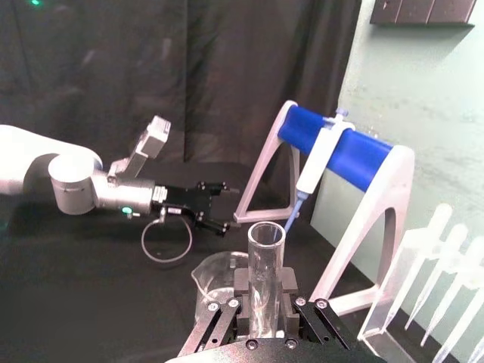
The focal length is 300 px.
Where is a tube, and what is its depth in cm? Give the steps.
Pixel: (266, 234)
Endpoints: (249, 279), (280, 279)
Apparent size = 280 - 249 = 31 px
Physical size ≈ 1.5 cm
Depth = focal length · physical size / apparent size = 300 · 1.5 / 31 = 14.5 cm
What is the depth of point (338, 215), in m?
1.029
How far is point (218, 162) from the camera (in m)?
0.979
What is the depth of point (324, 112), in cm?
95.9
